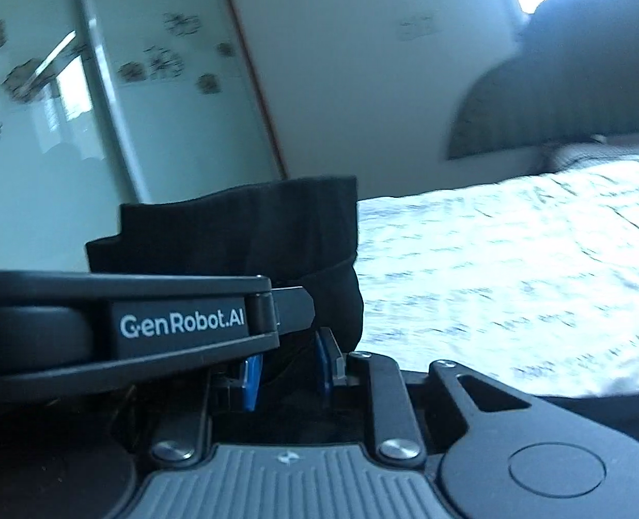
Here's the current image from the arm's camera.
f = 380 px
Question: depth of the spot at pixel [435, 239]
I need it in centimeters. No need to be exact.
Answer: Approximately 56 centimeters.

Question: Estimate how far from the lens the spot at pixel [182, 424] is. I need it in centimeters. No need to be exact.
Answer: Close to 6 centimeters.

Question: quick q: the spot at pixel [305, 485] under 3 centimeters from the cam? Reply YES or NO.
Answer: NO.

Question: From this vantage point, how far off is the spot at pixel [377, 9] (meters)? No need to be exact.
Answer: It's about 1.25 meters away.

